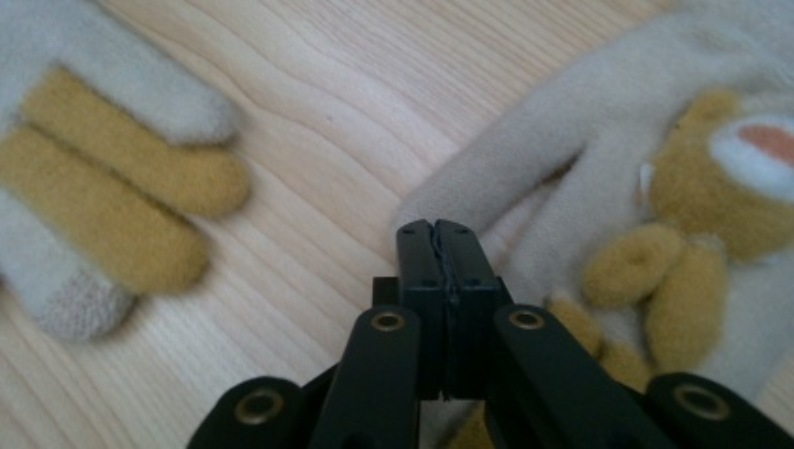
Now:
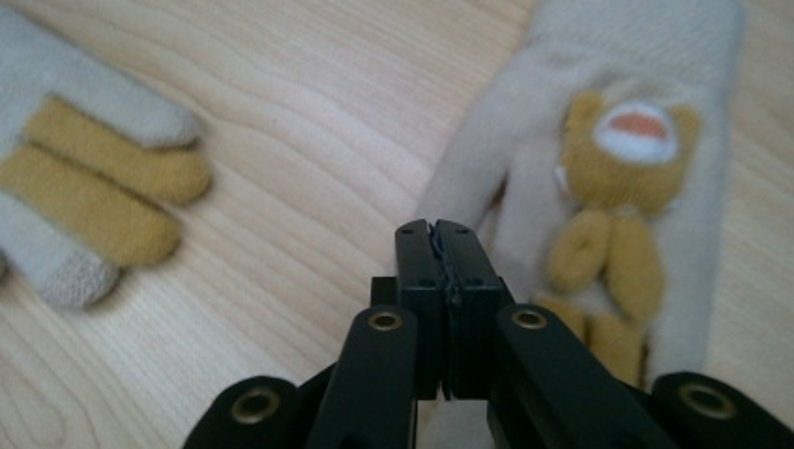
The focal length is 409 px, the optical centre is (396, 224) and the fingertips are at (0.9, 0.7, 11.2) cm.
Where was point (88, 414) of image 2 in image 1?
out of view
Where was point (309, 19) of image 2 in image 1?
out of view
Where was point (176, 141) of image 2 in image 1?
[211, 138]
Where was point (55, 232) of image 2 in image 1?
[56, 243]
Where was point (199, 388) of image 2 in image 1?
out of view
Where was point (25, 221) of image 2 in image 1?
[20, 224]
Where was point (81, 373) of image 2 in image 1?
[82, 417]
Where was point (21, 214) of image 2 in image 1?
[16, 214]
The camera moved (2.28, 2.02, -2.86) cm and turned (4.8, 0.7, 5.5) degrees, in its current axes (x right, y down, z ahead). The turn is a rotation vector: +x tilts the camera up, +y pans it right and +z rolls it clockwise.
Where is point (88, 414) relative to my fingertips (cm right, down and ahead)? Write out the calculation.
Match in image 1: out of view, so can't triangulate
Estimated depth ≈ 12.5 cm
Right of the camera = (x − centre x) × depth ÷ focal length = (88 − 396) × 12.5 ÷ 409 = -9.4 cm
Down from the camera = (y − centre y) × depth ÷ focal length = (414 − 224) × 12.5 ÷ 409 = 5.8 cm
Offset = (right, down, depth) − fingertips = (-9.4, 5.8, 12.5) − (0.9, 0.7, 11.2) = (-10.3, 5.1, 1.3) cm
Would closing now pinch that exact spot? no
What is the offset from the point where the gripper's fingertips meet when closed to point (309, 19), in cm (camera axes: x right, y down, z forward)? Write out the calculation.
Match in image 1: out of view, so can't triangulate
Estimated depth ≈ 17.7 cm
Right of the camera = (x − centre x) × depth ÷ focal length = (309 − 396) × 17.7 ÷ 409 = -3.8 cm
Down from the camera = (y − centre y) × depth ÷ focal length = (19 − 224) × 17.7 ÷ 409 = -8.9 cm
Offset = (right, down, depth) − fingertips = (-3.8, -8.9, 17.7) − (0.9, 0.7, 11.2) = (-4.7, -9.6, 6.5) cm
Would closing now pinch that exact spot? no
